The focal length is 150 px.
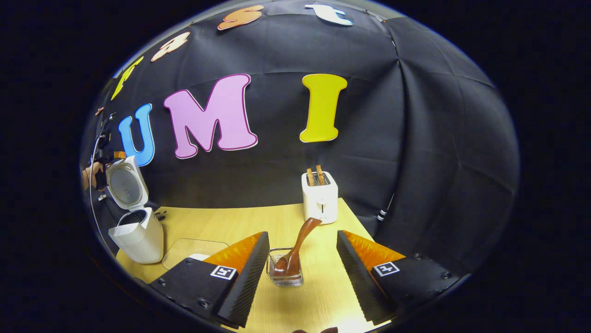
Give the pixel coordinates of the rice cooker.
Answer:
[133, 231]

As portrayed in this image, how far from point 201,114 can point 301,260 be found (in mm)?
610

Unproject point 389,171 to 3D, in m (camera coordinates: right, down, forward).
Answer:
(0.399, 0.005, 0.543)

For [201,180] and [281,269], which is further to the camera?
[201,180]

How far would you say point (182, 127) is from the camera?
0.397 m

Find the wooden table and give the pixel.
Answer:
[221, 226]

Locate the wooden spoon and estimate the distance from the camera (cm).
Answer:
(295, 249), 26.8 cm

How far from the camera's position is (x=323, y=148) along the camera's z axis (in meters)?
0.574

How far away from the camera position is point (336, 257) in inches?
13.56

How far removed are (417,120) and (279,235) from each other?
692mm

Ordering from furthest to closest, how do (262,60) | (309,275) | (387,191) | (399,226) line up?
(387,191), (399,226), (262,60), (309,275)

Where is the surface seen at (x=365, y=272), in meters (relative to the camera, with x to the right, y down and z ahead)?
(0.044, 0.074, 0.065)

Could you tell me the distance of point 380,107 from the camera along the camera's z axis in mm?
459

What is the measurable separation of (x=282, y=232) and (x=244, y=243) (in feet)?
1.363

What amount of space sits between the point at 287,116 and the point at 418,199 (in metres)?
0.591

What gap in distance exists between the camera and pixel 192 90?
0.340m

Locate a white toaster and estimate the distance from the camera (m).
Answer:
(319, 196), 0.467 m

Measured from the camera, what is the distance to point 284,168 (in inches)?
23.18

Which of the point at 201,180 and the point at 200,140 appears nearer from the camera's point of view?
the point at 200,140

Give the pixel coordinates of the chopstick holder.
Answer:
[287,283]

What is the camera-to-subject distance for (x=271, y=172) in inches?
23.06

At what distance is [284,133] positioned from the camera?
0.507 m
